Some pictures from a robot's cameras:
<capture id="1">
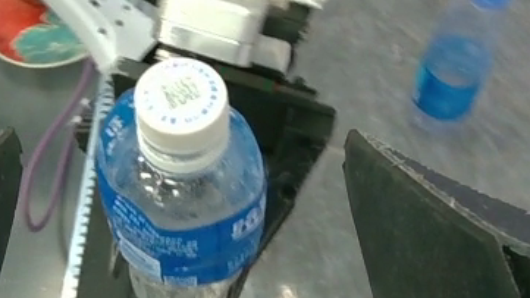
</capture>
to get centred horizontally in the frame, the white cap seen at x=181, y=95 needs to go right.
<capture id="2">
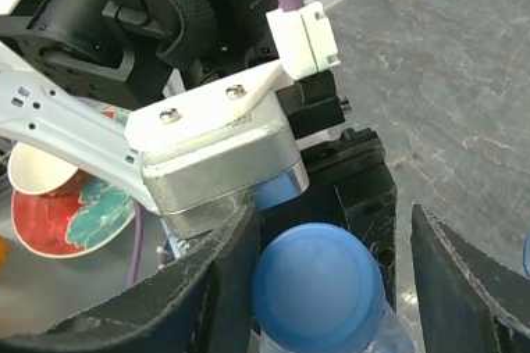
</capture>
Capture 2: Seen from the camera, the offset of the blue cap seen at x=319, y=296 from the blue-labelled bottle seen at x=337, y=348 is 0.4 cm left, 1.1 cm up and 0.2 cm forward.
